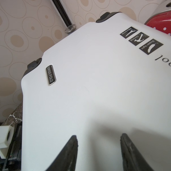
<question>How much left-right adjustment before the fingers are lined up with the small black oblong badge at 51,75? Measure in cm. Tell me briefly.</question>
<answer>Roughly 10.3 cm left for the small black oblong badge at 51,75.</answer>
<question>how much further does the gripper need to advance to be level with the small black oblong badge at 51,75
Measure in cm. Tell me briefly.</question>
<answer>12.8 cm from the fingertips.</answer>
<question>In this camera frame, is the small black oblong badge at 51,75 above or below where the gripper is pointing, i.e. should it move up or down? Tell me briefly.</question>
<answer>Looks like up.</answer>
